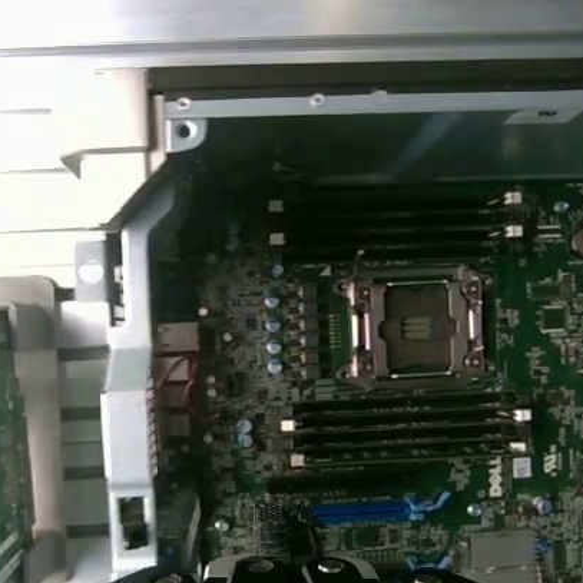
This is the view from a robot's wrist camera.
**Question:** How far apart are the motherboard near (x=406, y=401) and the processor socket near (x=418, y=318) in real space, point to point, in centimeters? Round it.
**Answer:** about 5 centimeters

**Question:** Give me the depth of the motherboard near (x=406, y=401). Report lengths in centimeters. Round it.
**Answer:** about 36 centimeters

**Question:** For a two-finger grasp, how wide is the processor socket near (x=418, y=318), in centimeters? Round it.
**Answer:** about 8 centimeters

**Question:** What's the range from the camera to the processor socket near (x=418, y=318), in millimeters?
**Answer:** about 361 millimeters

